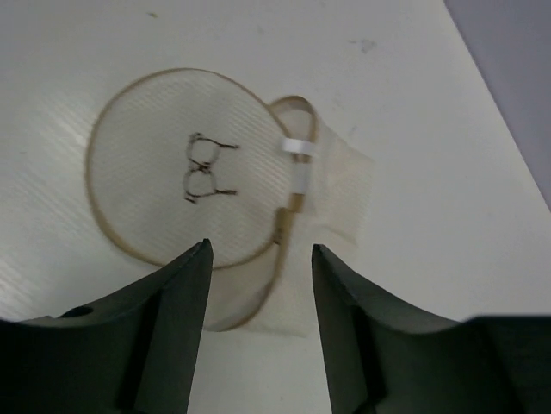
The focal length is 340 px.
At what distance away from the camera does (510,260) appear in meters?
0.550

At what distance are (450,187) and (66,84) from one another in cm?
46.5

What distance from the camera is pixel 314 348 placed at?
0.353m

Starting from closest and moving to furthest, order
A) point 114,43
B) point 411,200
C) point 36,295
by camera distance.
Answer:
1. point 36,295
2. point 114,43
3. point 411,200

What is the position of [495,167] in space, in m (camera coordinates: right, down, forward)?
(0.352, -0.066, 0.531)

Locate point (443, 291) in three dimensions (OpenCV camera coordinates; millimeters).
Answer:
(234, 114, 461)

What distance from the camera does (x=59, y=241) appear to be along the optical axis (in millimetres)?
244

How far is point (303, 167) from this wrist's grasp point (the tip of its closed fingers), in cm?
13.4

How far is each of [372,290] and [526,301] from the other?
0.647 m

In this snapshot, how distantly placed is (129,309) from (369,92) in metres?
0.387

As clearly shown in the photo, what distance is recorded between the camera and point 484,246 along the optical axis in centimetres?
51.3

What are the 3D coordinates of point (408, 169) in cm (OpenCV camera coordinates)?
(17.1, -5.1, 42.9)

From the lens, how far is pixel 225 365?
305mm

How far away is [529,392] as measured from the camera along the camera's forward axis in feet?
0.096

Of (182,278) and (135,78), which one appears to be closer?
(182,278)

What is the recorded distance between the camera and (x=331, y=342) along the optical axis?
103 millimetres

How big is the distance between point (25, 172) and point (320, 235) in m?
0.236

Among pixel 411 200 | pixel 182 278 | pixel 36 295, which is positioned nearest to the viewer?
pixel 182 278

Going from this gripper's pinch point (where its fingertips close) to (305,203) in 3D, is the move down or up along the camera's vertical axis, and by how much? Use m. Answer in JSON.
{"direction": "up", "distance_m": 0.022}

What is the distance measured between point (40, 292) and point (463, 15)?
59.6 centimetres

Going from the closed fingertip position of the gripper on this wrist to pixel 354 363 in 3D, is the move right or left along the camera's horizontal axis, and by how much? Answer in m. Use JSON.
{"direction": "right", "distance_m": 0.023}

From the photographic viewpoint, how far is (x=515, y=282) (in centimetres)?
55.8

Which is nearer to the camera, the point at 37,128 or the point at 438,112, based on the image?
the point at 37,128

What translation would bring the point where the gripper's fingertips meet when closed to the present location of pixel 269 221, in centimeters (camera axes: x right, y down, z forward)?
(0.2, -0.8, 11.1)

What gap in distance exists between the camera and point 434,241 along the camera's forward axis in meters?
0.453

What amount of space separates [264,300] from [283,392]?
0.449 ft

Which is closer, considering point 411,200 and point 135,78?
point 135,78
